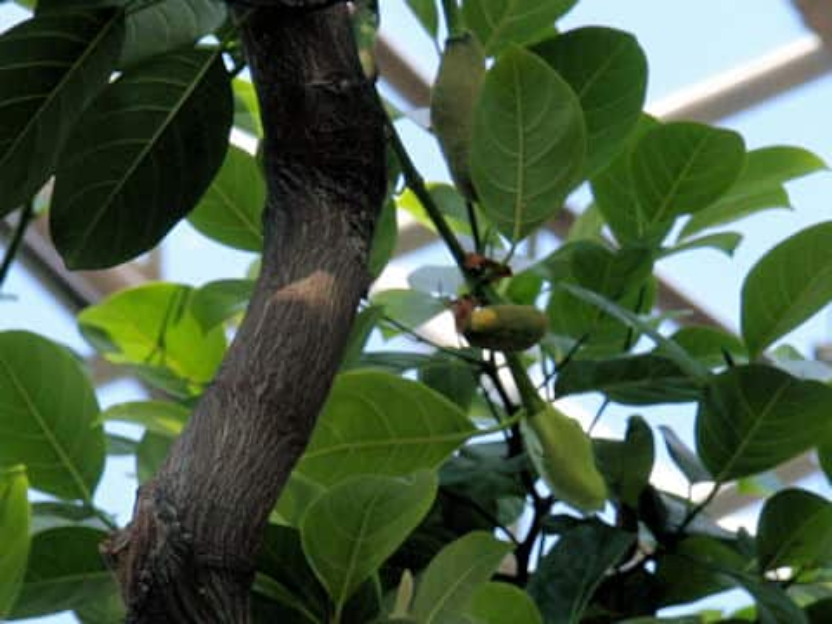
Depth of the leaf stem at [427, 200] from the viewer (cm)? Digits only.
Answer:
118.7
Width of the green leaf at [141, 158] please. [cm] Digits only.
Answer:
7.0
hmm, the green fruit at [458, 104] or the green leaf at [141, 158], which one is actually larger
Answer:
green leaf
